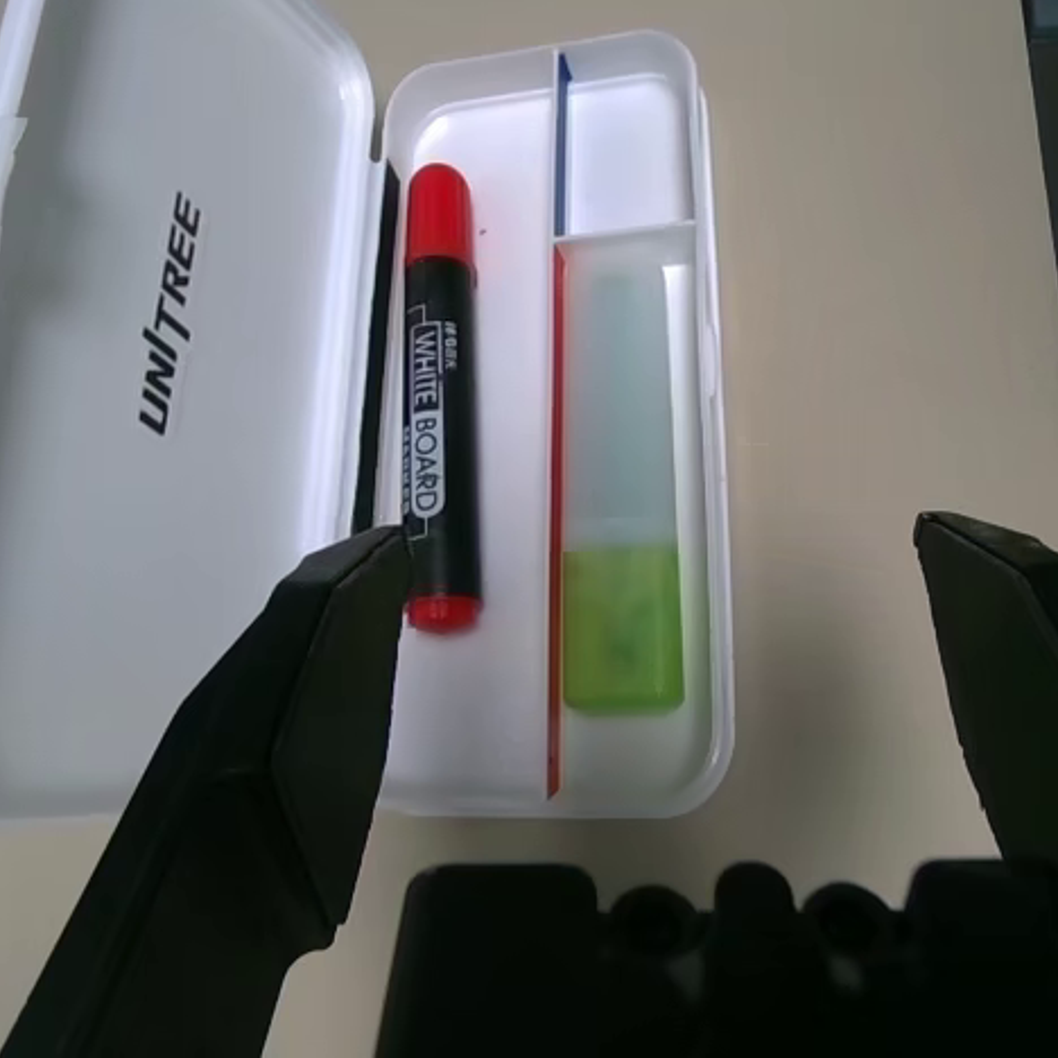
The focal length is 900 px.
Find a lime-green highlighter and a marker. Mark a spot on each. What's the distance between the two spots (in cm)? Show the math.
Lime-green highlighter: pixel (620, 514), depth ≈ 20.0 cm
Marker: pixel (439, 460), depth ≈ 20.6 cm
Offset in the image plane ≈ 4.3 cm
Depth offset = 20.6 - 20.0 = 0.6 cm
Total distance = sqrt(offset in the image plane^2 + depth offset^2) = sqrt(4.3^2 + 0.6^2) = 4.3 cm
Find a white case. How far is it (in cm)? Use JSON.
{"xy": [77, 554], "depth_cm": 15.7}
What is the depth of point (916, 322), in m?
0.210
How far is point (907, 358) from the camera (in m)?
0.208
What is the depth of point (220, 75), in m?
0.202
